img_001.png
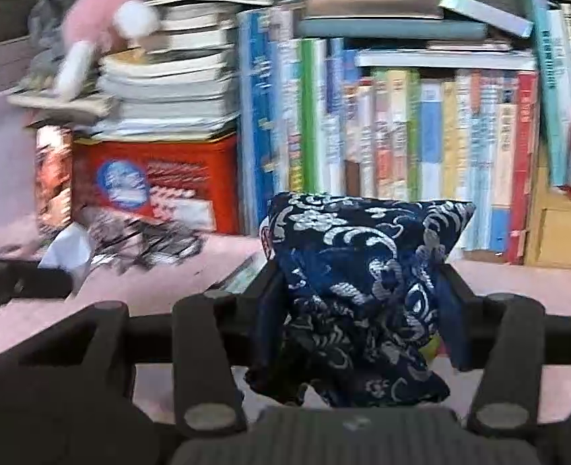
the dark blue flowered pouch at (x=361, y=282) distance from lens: 12.4 centimetres.
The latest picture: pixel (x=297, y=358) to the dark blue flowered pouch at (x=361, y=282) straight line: 2.7 centimetres.
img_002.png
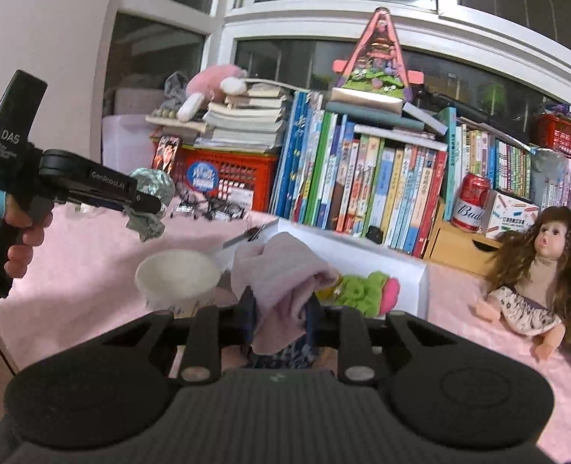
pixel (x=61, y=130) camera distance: 44.1 centimetres.
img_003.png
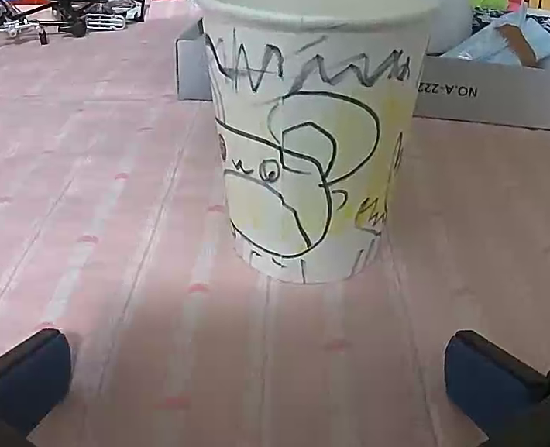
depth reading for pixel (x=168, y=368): 15.3 centimetres.
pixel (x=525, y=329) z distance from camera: 16.7 centimetres.
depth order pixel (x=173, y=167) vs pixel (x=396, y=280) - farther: Pixel (x=173, y=167).
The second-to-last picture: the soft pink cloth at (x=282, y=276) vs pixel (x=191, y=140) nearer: The soft pink cloth at (x=282, y=276).
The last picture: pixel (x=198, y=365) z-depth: 15.5 centimetres.
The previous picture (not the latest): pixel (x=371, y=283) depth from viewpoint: 32.8 centimetres.
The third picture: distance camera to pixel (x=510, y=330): 16.8 centimetres.
